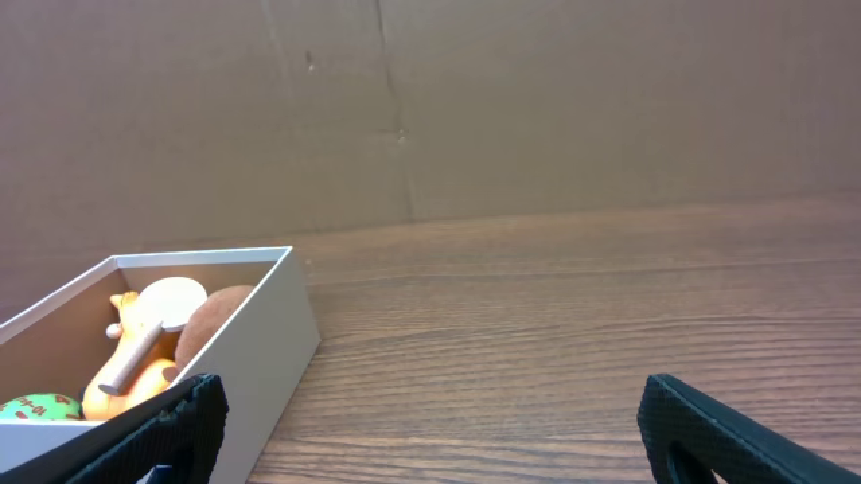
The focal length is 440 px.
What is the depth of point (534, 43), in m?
0.518
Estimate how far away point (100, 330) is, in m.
0.385
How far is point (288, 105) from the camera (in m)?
0.580
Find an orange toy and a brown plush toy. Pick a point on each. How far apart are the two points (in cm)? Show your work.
Orange toy: pixel (109, 401), depth ≈ 30.5 cm
Brown plush toy: pixel (213, 313), depth ≈ 31.7 cm
Difference in the image plane ≈ 9.1 cm
Depth difference = 31.7 - 30.5 = 1.2 cm
Distance = √(difference in the image plane² + depth difference²) = √(9.1² + 1.2²) = 9.2 cm
